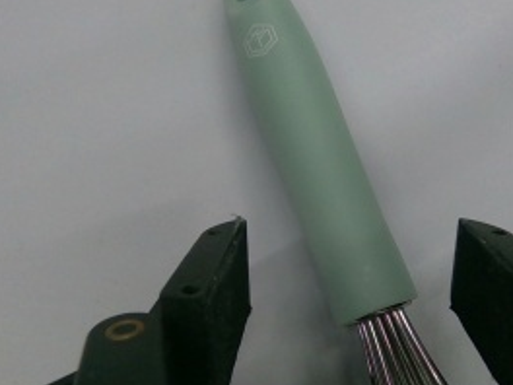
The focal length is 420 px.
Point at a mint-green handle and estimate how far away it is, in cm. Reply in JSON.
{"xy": [356, 257], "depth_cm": 10.6}
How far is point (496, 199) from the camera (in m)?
0.140
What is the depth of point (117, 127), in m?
0.141
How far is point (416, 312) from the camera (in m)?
0.131
